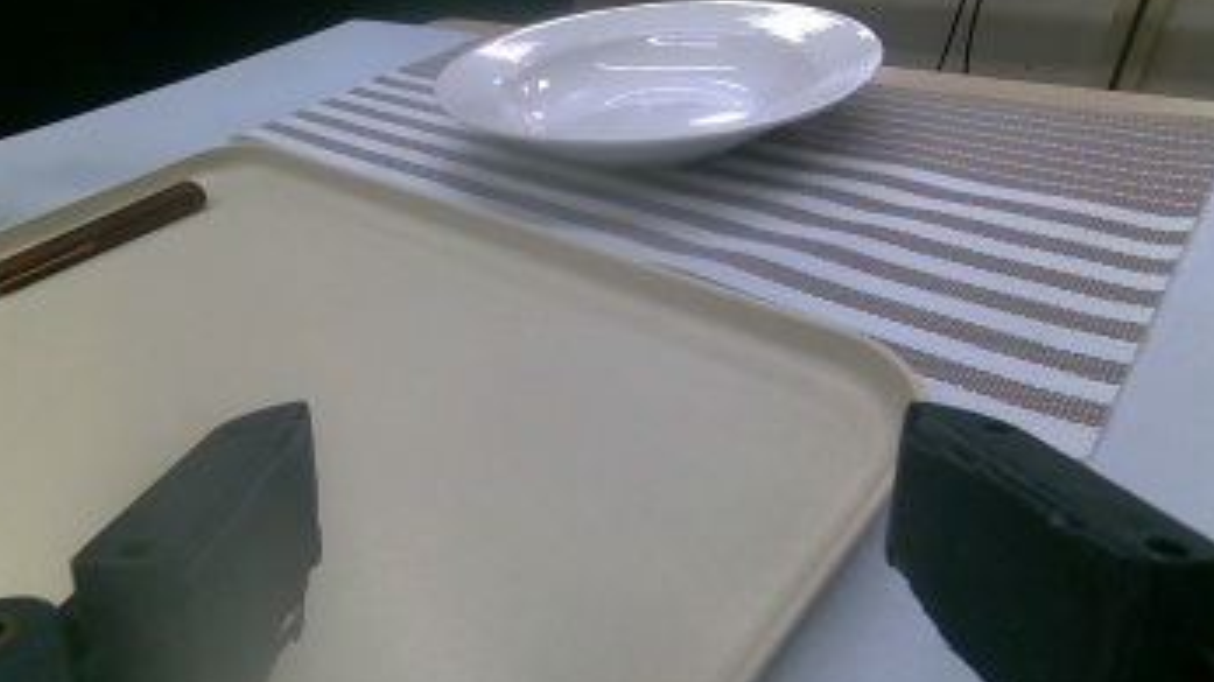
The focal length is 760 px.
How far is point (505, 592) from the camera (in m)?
0.174
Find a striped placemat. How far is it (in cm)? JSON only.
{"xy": [963, 225], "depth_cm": 28.1}
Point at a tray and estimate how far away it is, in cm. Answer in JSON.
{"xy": [603, 435], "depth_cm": 21.1}
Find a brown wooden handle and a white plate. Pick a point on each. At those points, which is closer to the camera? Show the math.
Brown wooden handle: at (64, 250), depth: about 33.4 cm
White plate: at (645, 85), depth: about 41.1 cm
Depths: 33.4 < 41.1
Answer: brown wooden handle
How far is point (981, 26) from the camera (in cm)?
125.7
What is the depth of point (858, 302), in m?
0.251
